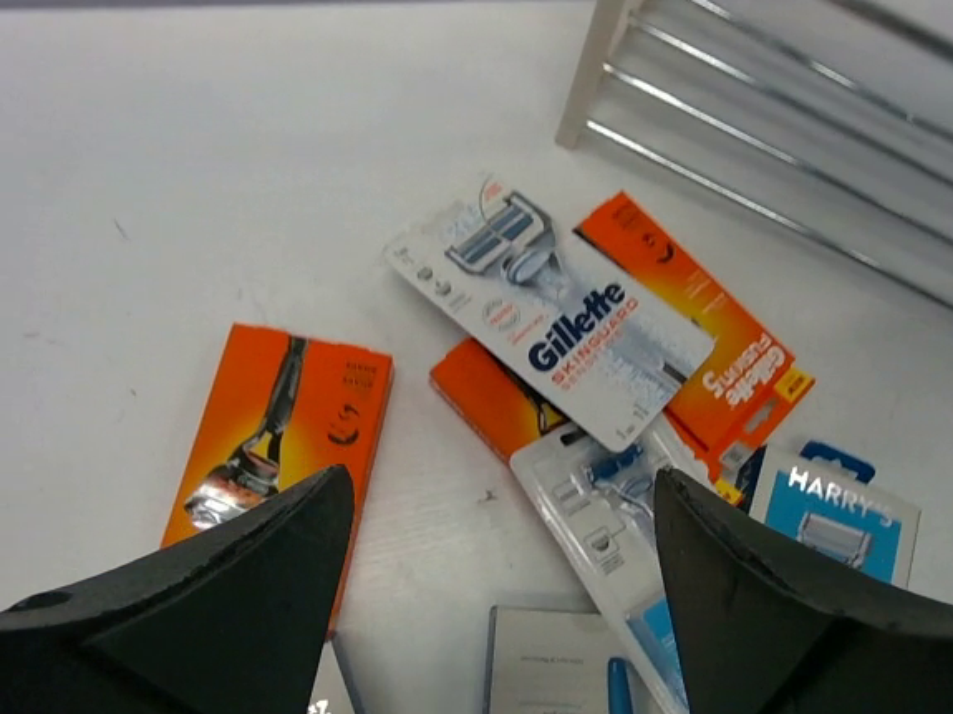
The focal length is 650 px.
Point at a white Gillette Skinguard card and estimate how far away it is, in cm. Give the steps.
Position in the image: (605, 352)
Edge pixels: (438, 213), (669, 401)
Size in pixels = √((669 − 438)² + (401 − 213)²) = 298 px
True size ≈ 19.5 cm
Distance = focal length × true size / size in pixels = 650 × 19.5 / 298 = 42.5 cm
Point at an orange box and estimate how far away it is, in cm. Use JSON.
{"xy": [295, 405], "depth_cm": 39.0}
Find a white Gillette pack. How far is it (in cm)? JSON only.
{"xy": [590, 492], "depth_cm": 39.4}
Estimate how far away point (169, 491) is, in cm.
38.7
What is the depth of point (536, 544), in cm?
41.4
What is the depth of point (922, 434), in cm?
48.5
